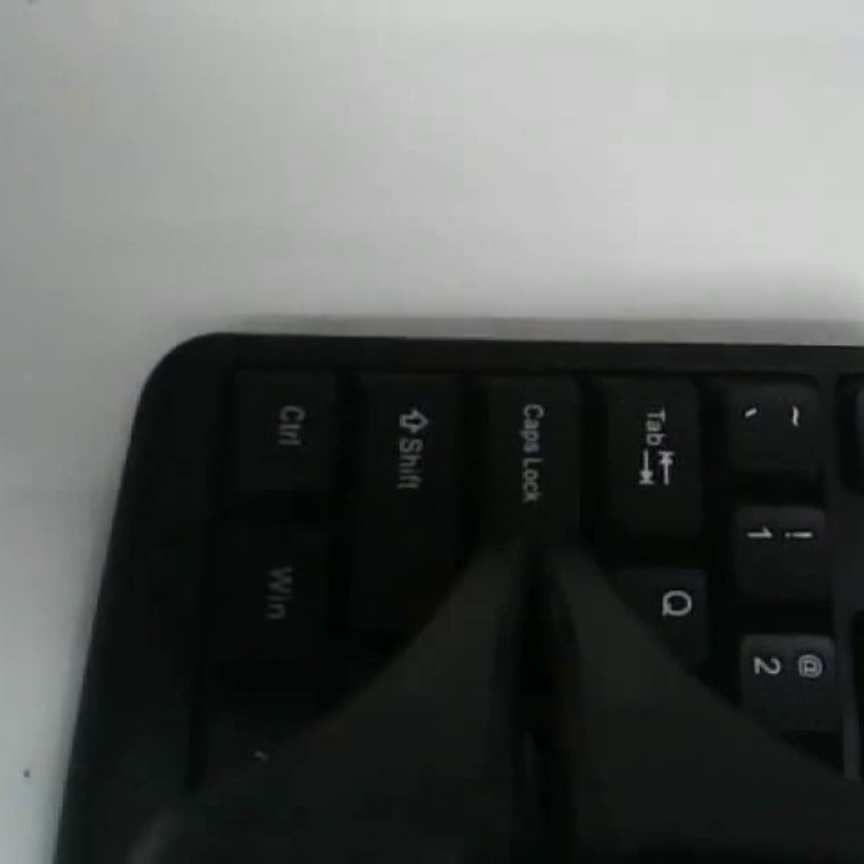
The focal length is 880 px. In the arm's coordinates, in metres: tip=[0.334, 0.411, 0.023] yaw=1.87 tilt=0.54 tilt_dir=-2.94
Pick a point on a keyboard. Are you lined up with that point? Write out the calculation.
Keyboard: pixel (540, 468)
Where the gripper would land: (515, 625)
Offset right in the picture: about 0.002 m
Offset up in the picture: about 0.024 m
Picture right, in the arm's axes = (cos(yaw), sin(yaw)) = (cos(1.87), sin(1.87)) = (-0.295, 0.956)
Picture up, in the arm's axes = (-sin(yaw), cos(yaw)) = (-0.956, -0.295)
Move = offset right * picture right + offset up * picture up = 0.002 * (-0.295, 0.956) + 0.024 * (-0.956, -0.295) = (-0.024, -0.005) m
New position = tip + move = (0.334, 0.411) + (-0.024, -0.005) = (0.310, 0.406) m
Length of the move = sqrt((-0.024)^2 + (-0.005)^2) = 0.025 m
Lined up (within 0.02 m)? 0.025 >= 0.02, so no
